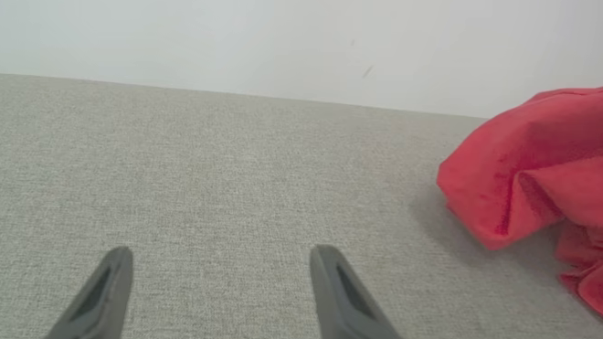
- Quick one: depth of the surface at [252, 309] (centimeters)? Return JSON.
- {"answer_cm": 21.2}
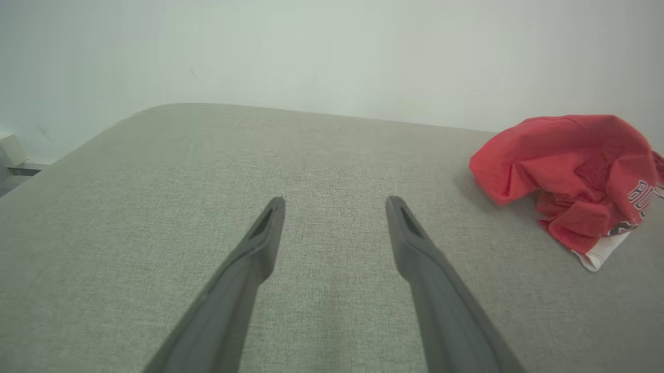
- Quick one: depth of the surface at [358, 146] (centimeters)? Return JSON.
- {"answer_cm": 35.1}
